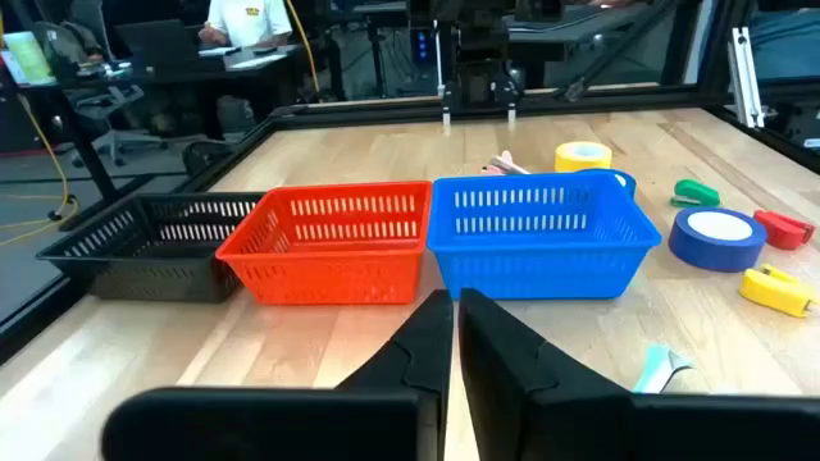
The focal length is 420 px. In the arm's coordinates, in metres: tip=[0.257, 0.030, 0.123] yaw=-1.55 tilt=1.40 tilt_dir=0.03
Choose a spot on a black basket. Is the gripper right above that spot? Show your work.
Black basket: at (132, 238)
Where the gripper would land: below the picture
Offset right in the picture ≈ -0.302 m
Offset up in the picture ≈ 0.274 m
Picture right, in the arm's axes = (cos(yaw), sin(yaw)) = (cos(-1.55), sin(-1.55)) = (0.021, -1.000)
Picture up, in the arm's axes = (-sin(yaw), cos(yaw)) = (1.000, 0.021)
Move = offset right × picture right + offset up × picture up = -0.302 × (0.021, -1.000) + 0.274 × (1.000, 0.021) = (0.268, 0.308) m
Target = tip + move = (0.257, 0.030) + (0.268, 0.308) = (0.525, 0.338) m
Length of the move = √(0.268² + 0.308²) = 0.408 m
Lined up (within 0.02 m)? 0.408 ≥ 0.02, so no
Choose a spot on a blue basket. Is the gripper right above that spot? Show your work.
Blue basket: at (510, 254)
Where the gripper would land: below the picture
Offset right in the picture ≈ 0.050 m
Offset up in the picture ≈ 0.153 m
Picture right, in the arm's axes = (cos(yaw), sin(yaw)) = (cos(-1.55), sin(-1.55)) = (0.021, -1.000)
Picture up, in the arm's axes = (-sin(yaw), cos(yaw)) = (1.000, 0.021)
Move = offset right × picture right + offset up × picture up = 0.050 × (0.021, -1.000) + 0.153 × (1.000, 0.021) = (0.154, -0.047) m
Target = tip + move = (0.257, 0.030) + (0.154, -0.047) = (0.411, -0.017) m
Length of the move = √(0.154² + (-0.047)²) = 0.161 m
Lined up (within 0.02 m)? 0.161 ≥ 0.02, so no
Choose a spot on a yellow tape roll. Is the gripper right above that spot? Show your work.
Yellow tape roll: at (579, 155)
Where the gripper would land: below the picture
Offset right in the picture ≈ 0.160 m
Offset up in the picture ≈ 0.336 m
Picture right, in the arm's axes = (cos(yaw), sin(yaw)) = (cos(-1.55), sin(-1.55)) = (0.021, -1.000)
Picture up, in the arm's axes = (-sin(yaw), cos(yaw)) = (1.000, 0.021)
Move = offset right × picture right + offset up × picture up = 0.160 × (0.021, -1.000) + 0.336 × (1.000, 0.021) = (0.339, -0.153) m
Target = tip + move = (0.257, 0.030) + (0.339, -0.153) = (0.596, -0.123) m
Length of the move = √(0.339² + (-0.153)²) = 0.372 m
Lined up (within 0.02 m)? 0.372 ≥ 0.02, so no
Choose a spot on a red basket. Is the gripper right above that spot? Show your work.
Red basket: at (317, 234)
Where the gripper would land: below the picture
Offset right in the picture ≈ -0.112 m
Offset up in the picture ≈ 0.266 m
Picture right, in the arm's axes = (cos(yaw), sin(yaw)) = (cos(-1.55), sin(-1.55)) = (0.021, -1.000)
Picture up, in the arm's axes = (-sin(yaw), cos(yaw)) = (1.000, 0.021)
Move = offset right × picture right + offset up × picture up = -0.112 × (0.021, -1.000) + 0.266 × (1.000, 0.021) = (0.264, 0.118) m
Target = tip + move = (0.257, 0.030) + (0.264, 0.118) = (0.521, 0.148) m
Length of the move = √(0.264² + 0.118²) = 0.289 m
Lined up (within 0.02 m)? 0.289 ≥ 0.02, so no
